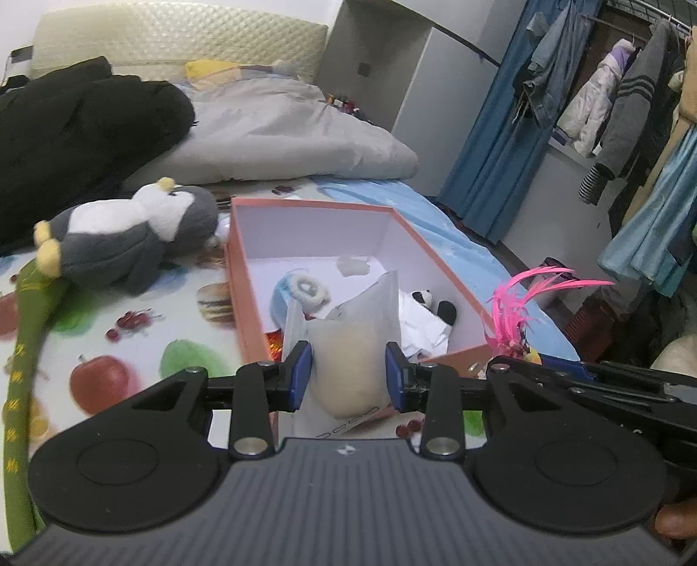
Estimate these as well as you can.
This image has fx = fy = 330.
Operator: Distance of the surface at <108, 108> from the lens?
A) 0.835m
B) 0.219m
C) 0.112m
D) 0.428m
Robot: D
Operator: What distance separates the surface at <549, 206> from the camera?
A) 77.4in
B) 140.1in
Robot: A
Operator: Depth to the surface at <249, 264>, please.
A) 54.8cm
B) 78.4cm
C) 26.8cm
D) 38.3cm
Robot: A
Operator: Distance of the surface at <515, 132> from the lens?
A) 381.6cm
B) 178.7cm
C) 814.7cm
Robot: B
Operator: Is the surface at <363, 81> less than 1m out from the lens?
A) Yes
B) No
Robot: B
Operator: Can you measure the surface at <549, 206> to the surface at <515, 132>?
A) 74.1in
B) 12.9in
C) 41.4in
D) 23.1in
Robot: D
